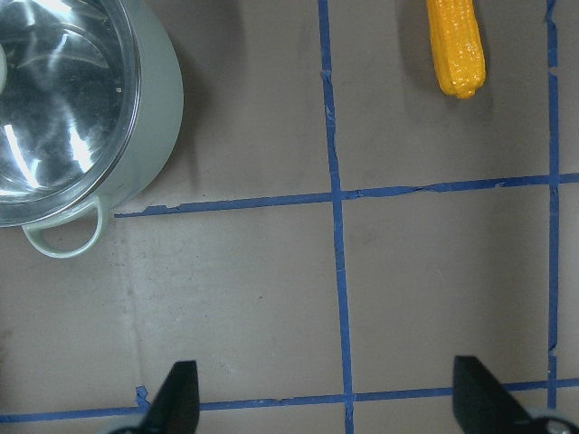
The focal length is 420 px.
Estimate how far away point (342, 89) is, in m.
0.444
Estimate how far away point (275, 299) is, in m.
0.475
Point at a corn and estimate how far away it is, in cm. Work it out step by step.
Pixel: (455, 36)
Edges: (433, 51), (480, 44)
Size in pixels = √((480 − 433)² + (51 − 44)²) = 48 px
True size ≈ 4.4 cm
Distance = focal length × true size ÷ size in pixels = 420 × 4.4 ÷ 48 = 38.5 cm
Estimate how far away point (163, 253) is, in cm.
47.0
